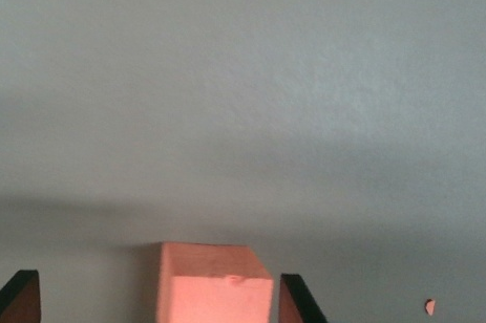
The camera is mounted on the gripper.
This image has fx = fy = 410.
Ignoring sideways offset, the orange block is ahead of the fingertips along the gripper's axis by 6.2 cm.
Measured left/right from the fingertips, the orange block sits 2.6 cm to the right.
